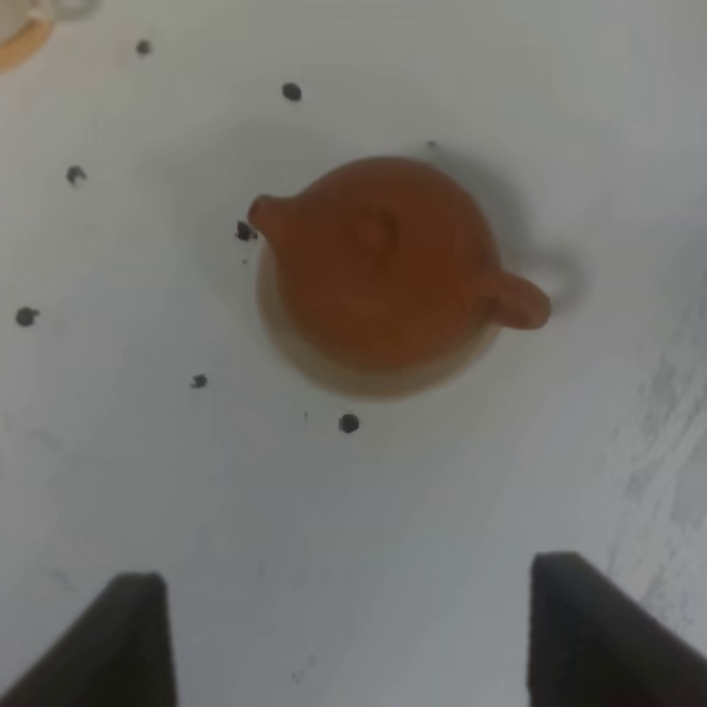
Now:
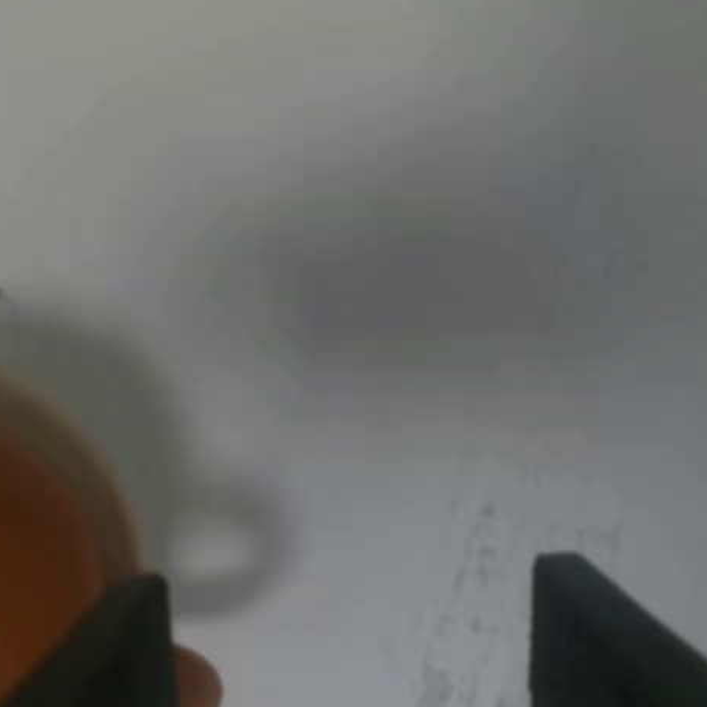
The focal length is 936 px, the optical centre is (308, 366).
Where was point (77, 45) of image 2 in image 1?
[490, 20]
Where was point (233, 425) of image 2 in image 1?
[557, 217]
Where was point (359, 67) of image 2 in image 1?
[645, 32]
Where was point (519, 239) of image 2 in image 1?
out of view
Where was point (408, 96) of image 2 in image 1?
[674, 47]
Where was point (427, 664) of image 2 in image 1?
[663, 358]
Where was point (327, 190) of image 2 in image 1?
[621, 95]
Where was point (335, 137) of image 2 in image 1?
[628, 68]
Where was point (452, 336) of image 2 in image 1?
[692, 177]
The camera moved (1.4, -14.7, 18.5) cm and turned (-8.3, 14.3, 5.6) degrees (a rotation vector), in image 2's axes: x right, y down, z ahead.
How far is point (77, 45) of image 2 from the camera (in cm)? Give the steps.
Match in image 1: (490, 20)
Lens distortion: small
Corrected for the turn = (490, 20) rotated by (8.3, -14.3, -5.6) degrees = (215, -144)
Parallax in y = -144 - 45 = -189 px
Pixels from centre = -144 - 366 = -510 px
Depth = (focal length * move down - pixels from centre * move ahead) / parallax = (936 * (-14.7) - (-510) * 18.5) / (-189) = (-13759.2 - (-9435)) / (-189) = -4324.2 / (-189) = 22.9 cm
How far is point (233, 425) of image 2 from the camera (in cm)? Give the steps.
Match in image 1: (557, 217)
Lens distortion: small
Corrected for the turn = (557, 217) rotated by (8.3, -14.3, -5.6) degrees = (300, 68)
Parallax in y = 68 - 425 = -357 px
Pixels from centre = 68 - 366 = -298 px
Depth = (focal length * move down - pixels from centre * move ahead) / parallax = (936 * (-14.7) - (-298) * 18.5) / (-357) = (-13759.2 - (-5513)) / (-357) = -8246.2 / (-357) = 23.1 cm
